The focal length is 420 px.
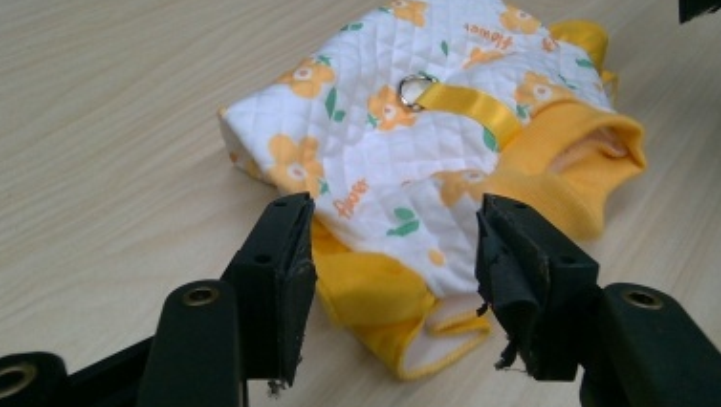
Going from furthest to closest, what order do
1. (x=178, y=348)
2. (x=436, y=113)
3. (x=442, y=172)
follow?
1. (x=436, y=113)
2. (x=442, y=172)
3. (x=178, y=348)

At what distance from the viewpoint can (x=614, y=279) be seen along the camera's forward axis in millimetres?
186

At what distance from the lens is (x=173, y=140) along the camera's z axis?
21.2 centimetres

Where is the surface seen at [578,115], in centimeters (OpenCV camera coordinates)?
(10.3, -4.1, 19.5)

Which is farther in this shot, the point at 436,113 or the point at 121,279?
the point at 436,113

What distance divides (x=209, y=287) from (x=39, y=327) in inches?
5.12

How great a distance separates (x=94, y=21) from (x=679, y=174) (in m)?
0.366

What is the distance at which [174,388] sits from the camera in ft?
0.163

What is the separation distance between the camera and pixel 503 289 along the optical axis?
0.078 meters

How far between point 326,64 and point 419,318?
117 millimetres

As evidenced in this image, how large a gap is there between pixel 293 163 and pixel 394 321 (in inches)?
2.79

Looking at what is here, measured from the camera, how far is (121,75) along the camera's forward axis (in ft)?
0.777

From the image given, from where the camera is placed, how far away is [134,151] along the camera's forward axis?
205 millimetres

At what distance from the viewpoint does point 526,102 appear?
0.201 m

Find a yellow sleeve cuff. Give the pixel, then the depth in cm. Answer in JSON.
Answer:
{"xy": [387, 312], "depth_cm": 14.5}

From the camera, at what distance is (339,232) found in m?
0.157

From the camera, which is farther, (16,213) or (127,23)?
(127,23)

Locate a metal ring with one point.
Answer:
(417, 85)

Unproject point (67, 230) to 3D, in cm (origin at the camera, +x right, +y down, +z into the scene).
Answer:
(-12.5, 1.2, 17.7)
